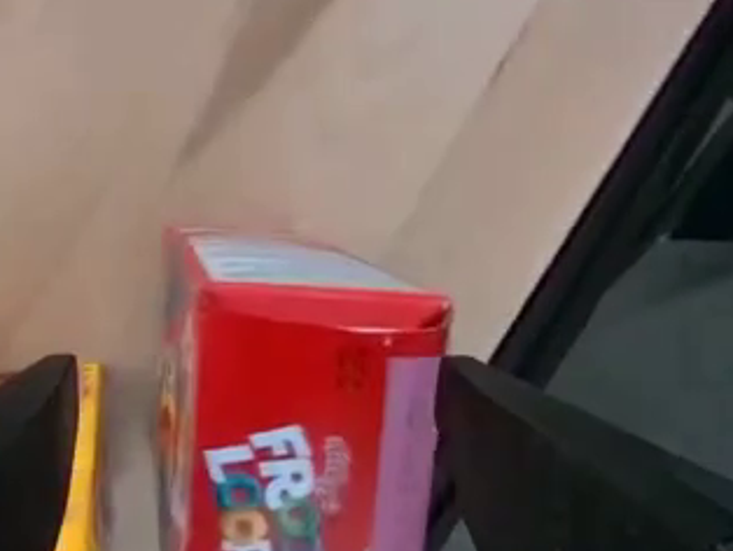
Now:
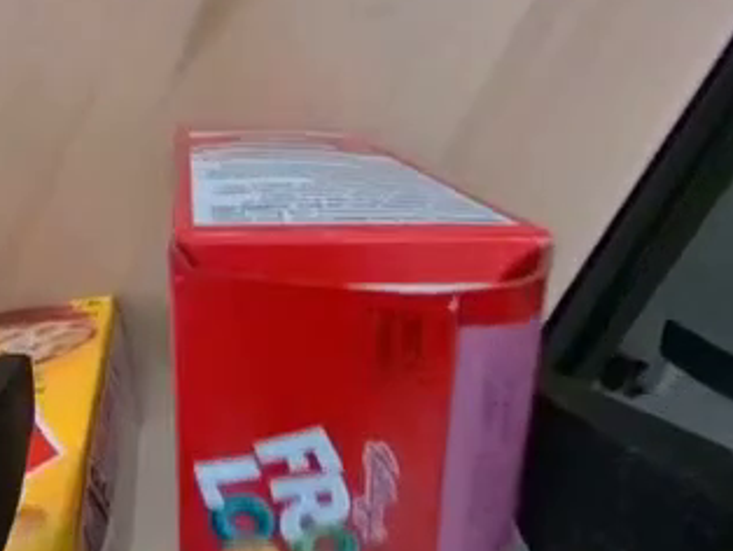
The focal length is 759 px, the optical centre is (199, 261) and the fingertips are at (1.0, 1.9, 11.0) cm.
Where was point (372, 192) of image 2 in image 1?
[331, 270]
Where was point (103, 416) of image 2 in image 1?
[100, 452]
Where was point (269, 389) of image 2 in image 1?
[261, 395]
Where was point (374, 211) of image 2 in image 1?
[334, 280]
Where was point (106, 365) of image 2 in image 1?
[100, 415]
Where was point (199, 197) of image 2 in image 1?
[210, 265]
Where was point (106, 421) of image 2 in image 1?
[101, 457]
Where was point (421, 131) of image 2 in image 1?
[366, 235]
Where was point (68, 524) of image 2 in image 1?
[90, 520]
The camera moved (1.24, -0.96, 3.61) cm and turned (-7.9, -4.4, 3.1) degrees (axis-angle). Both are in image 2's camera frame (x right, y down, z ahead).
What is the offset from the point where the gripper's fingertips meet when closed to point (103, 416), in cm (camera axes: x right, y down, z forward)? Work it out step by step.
In image 1: (100, 452)
Lens distortion: small
Without the rotation = (100, 452) rotated by (7.9, 4.4, -3.1) degrees = (168, 346)
Disparity in y = 346 - 416 = -70 px
Pixels from centre = 346 - 261 = 85 px
Depth = (focal length × move down - pixels from centre × move ahead) / disparity = (759 × (-0.96) - 85 × 3.61) / (-70) = (-728.64 - 306.85) / (-70) = -1035.49 / (-70) = 14.8 cm
Right of the camera = (x - centre x) × depth / focal length = (103 - 199) × 14.8 / 759 = -1.9 cm
Down from the camera = (y - centre y) × depth / focal length = (416 - 261) × 14.8 / 759 = 3.0 cm
Offset = (right, down, depth) - fingertips = (-1.9, 3.0, 14.8) - (1.0, 1.9, 11.0) = (-2.9, 1.1, 3.8) cm
Between the fingers? no
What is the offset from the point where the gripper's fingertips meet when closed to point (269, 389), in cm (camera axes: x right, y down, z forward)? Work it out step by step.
In image 1: (261, 395)
Lens distortion: small
Without the rotation = (261, 395) rotated by (7.9, 4.4, -3.1) degrees = (323, 285)
Disparity in y = 285 - 389 = -104 px
Pixels from centre = 285 - 261 = 24 px
Depth = (focal length × move down - pixels from centre × move ahead) / disparity = (759 × (-0.96) - 24 × 3.61) / (-104) = (-728.64 - 86.64) / (-104) = -815.28 / (-104) = 7.8 cm
Right of the camera = (x - centre x) × depth / focal length = (269 - 199) × 7.8 / 759 = 0.7 cm
Down from the camera = (y - centre y) × depth / focal length = (389 - 261) × 7.8 / 759 = 1.3 cm
Offset = (right, down, depth) - fingertips = (0.7, 1.3, 7.8) - (1.0, 1.9, 11.0) = (-0.3, -0.6, -3.2) cm
Between the fingers? maybe
